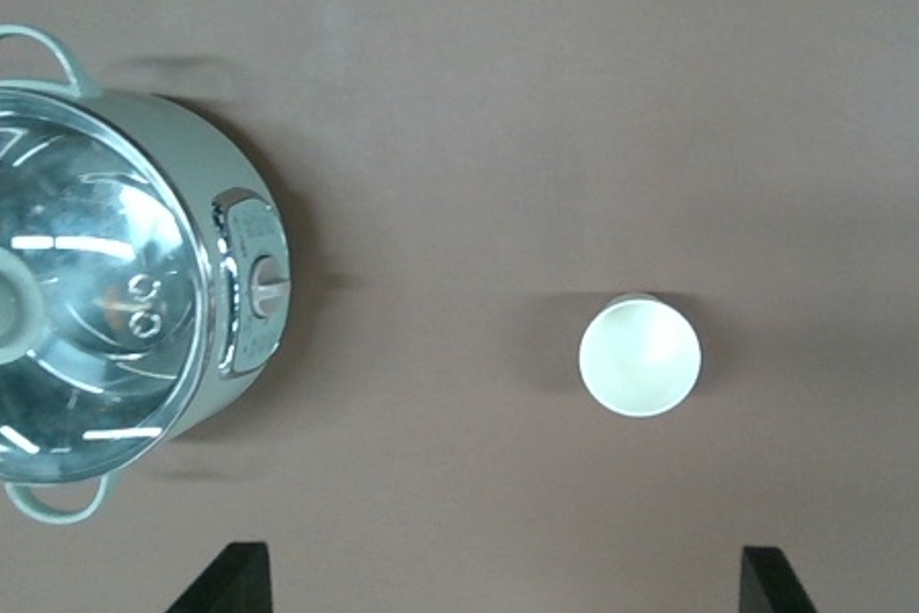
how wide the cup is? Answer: ~77 mm
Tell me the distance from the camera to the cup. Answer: ~508 mm
